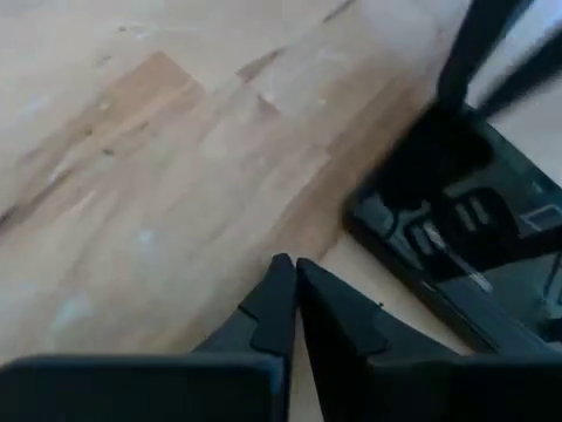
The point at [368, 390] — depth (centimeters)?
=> 5.6cm.
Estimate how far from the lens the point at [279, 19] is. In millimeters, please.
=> 136mm.
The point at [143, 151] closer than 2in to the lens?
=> No.
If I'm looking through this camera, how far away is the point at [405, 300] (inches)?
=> 4.5in.
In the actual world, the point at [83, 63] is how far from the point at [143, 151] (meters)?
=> 0.033m.
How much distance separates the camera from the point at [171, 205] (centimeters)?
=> 10.1cm.
